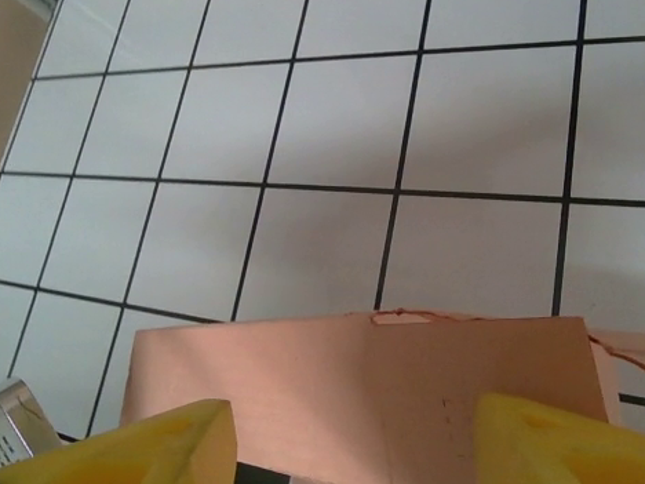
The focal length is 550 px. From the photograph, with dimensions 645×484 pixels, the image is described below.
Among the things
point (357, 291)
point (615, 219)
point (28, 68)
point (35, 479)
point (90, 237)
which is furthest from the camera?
point (28, 68)

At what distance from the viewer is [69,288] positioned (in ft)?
1.45

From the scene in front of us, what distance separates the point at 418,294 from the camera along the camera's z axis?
0.32m

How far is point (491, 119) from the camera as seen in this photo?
12.89 inches

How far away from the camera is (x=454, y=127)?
0.34m

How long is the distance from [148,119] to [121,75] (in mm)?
65

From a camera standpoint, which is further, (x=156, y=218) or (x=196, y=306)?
(x=156, y=218)

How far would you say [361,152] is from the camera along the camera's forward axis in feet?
1.18

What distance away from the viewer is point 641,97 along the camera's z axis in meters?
0.29

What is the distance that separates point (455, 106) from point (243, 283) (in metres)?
0.18

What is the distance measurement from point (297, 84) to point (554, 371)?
1.122 ft

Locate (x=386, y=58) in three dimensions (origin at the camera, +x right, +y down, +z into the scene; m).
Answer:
(0.045, -0.127, 0.372)

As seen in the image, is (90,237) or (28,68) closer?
(90,237)

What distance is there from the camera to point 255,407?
0.501 ft

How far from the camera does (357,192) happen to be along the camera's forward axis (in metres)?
0.35

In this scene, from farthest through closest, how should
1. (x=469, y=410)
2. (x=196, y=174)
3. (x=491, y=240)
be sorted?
(x=196, y=174) > (x=491, y=240) > (x=469, y=410)

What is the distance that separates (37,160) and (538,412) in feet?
1.73

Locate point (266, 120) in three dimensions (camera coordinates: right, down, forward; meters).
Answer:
(-0.041, -0.090, 0.403)

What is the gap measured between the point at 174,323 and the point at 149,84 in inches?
8.37

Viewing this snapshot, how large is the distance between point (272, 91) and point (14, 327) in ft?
0.95

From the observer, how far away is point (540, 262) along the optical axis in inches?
11.57

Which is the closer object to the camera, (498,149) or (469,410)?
(469,410)

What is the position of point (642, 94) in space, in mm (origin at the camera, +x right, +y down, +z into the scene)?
(179, -82, 293)
